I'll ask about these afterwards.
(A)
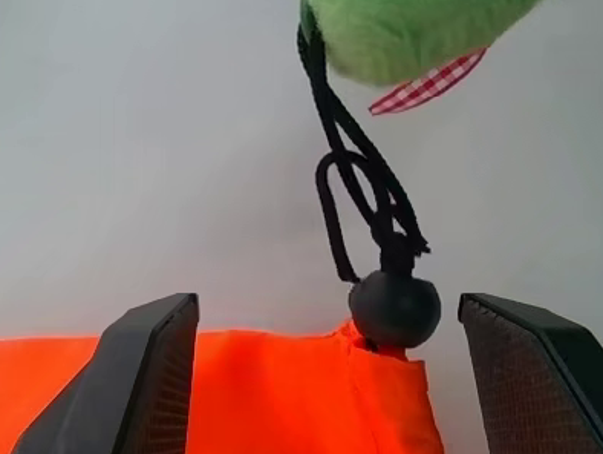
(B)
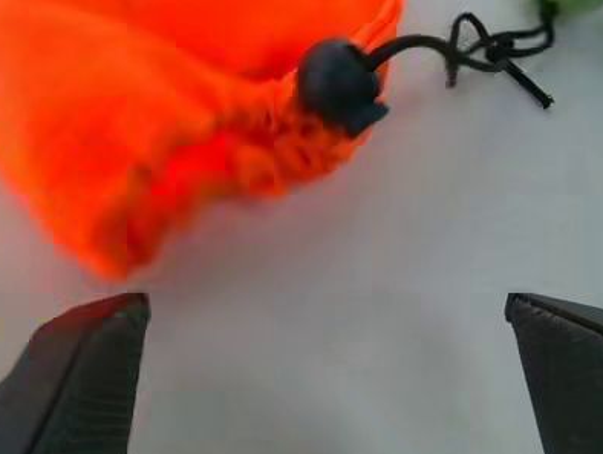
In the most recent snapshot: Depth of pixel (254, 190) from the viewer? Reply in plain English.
The camera is 0.12 meters from pixel (254, 190).
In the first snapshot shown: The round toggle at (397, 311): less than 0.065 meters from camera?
No.
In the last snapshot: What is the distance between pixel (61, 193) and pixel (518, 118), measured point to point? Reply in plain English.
~0.13 meters
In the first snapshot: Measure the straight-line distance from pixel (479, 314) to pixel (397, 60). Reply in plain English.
That's roughly 0.04 meters.
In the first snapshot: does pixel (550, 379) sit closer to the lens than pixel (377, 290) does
Yes.
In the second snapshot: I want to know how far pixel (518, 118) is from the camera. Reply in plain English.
Close to 0.18 meters.
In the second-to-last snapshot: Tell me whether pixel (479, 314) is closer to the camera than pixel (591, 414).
No.
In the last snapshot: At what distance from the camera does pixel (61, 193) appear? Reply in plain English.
Looks like 0.10 meters.
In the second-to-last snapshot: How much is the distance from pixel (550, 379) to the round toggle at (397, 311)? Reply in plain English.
Looks like 0.04 meters.
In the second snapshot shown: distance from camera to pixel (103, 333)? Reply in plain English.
That's 0.08 meters.
